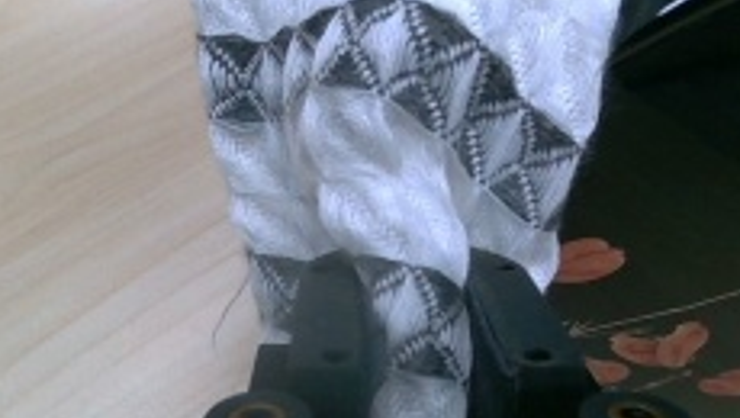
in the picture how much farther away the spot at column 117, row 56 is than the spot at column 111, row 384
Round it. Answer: by 2 inches
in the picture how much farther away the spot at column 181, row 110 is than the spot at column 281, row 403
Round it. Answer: by 8 inches
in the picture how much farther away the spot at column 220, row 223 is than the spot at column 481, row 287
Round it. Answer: by 6 inches
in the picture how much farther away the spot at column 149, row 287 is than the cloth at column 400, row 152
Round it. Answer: by 6 inches
